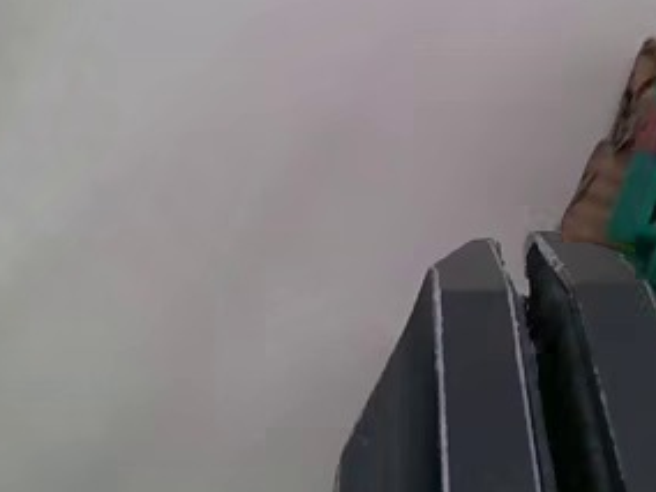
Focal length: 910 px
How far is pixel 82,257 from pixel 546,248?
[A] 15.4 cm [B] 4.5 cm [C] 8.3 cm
C
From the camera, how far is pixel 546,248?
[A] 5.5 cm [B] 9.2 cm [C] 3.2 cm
B
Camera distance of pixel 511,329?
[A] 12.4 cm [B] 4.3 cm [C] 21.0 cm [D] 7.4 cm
D
